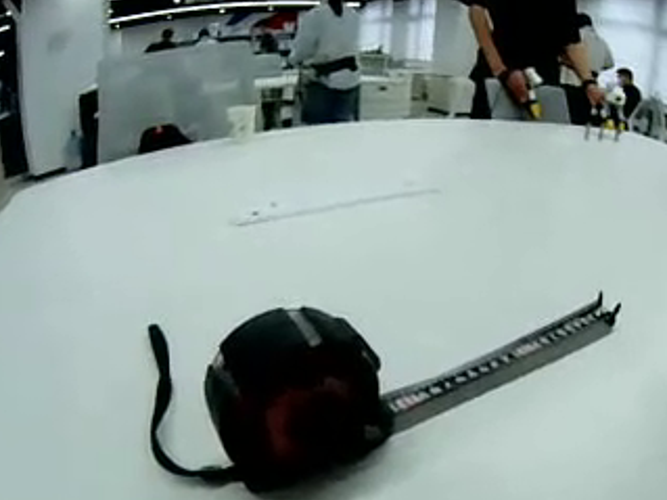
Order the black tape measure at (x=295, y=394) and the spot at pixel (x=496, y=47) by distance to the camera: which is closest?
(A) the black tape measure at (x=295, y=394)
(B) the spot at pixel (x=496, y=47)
(A) the black tape measure at (x=295, y=394)
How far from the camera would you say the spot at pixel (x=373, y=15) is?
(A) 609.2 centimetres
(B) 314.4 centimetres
(A) 609.2 centimetres
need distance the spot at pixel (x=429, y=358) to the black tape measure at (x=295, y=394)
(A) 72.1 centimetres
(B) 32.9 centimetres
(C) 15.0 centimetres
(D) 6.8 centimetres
(C) 15.0 centimetres
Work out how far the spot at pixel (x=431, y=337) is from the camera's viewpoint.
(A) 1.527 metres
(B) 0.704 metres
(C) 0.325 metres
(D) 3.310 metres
(C) 0.325 metres
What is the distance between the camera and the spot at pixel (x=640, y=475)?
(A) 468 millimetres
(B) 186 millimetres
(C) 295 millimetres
(B) 186 millimetres
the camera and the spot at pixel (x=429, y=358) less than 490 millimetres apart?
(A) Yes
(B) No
(A) Yes
